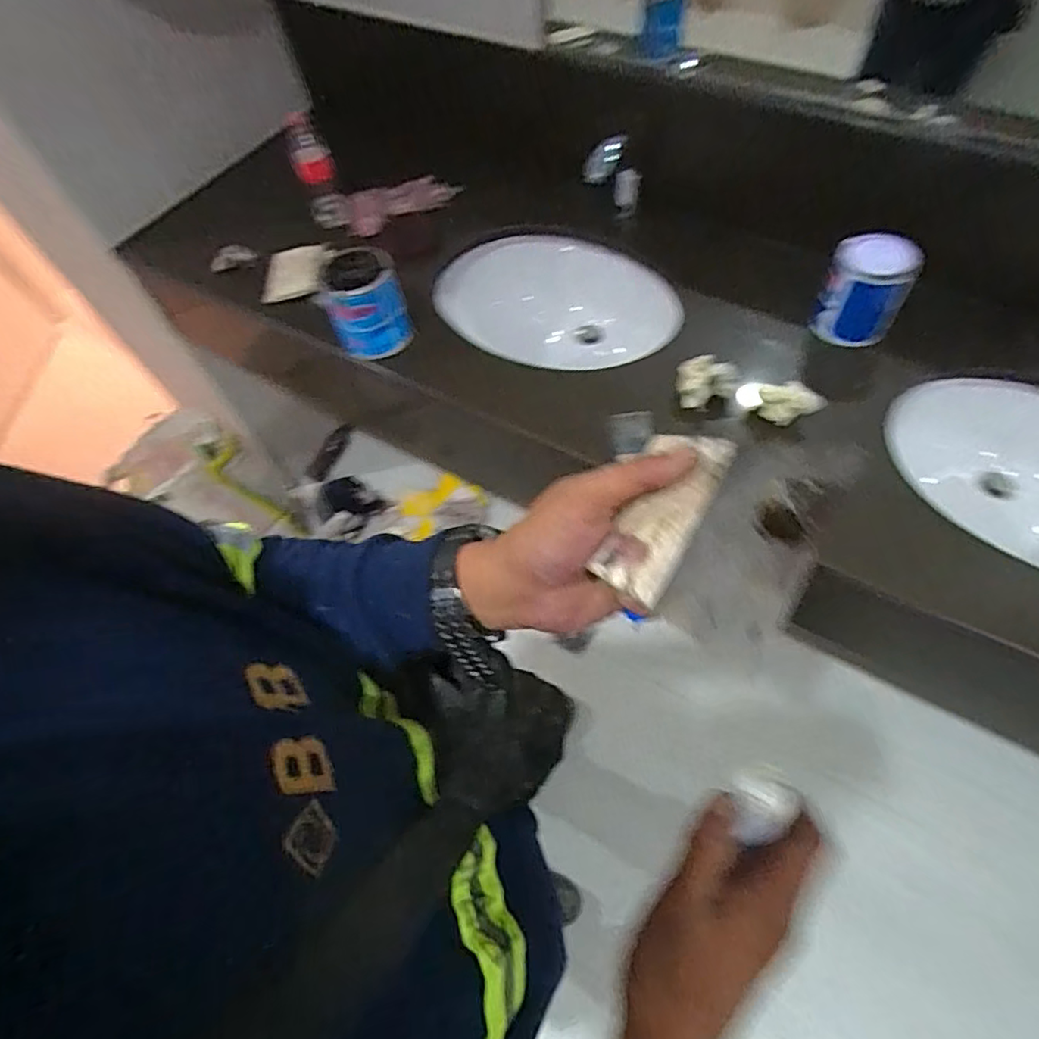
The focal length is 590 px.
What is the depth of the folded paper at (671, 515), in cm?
29.6
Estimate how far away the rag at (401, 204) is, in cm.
115.0
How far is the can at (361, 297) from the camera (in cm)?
93.3
